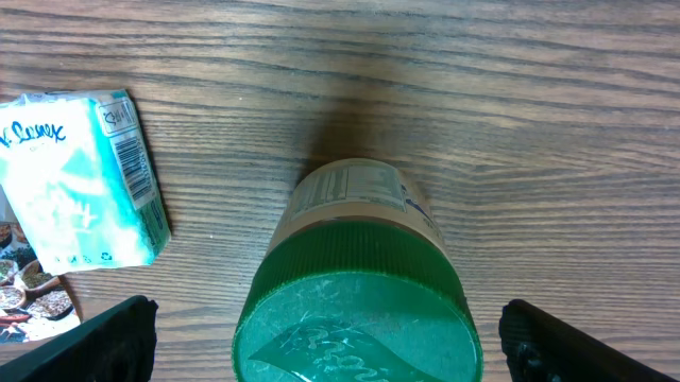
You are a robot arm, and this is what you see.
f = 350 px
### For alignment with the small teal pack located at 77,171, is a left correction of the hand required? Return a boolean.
True

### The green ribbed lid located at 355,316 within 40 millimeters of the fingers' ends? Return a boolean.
True

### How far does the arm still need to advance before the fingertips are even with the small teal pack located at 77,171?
Roughly 54 millimeters.

